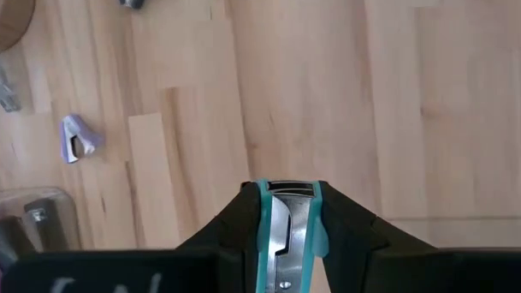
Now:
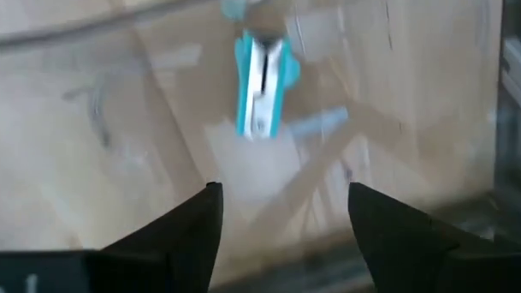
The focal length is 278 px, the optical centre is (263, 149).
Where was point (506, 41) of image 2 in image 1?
out of view
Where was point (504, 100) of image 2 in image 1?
out of view
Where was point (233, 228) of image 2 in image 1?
out of view
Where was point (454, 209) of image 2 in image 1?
out of view
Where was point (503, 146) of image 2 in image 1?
out of view
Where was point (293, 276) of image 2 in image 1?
out of view
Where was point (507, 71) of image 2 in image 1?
out of view
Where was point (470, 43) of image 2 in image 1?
out of view
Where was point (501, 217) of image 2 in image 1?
out of view
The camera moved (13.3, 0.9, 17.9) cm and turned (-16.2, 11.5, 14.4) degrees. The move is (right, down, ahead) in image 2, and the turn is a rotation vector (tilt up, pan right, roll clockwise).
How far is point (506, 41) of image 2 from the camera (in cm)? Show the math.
Same point in image 1: out of view, so can't triangulate
Depth by eye ≈ 16.4 cm
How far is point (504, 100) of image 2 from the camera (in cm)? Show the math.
Same point in image 1: out of view, so can't triangulate
Depth by eye ≈ 17.6 cm
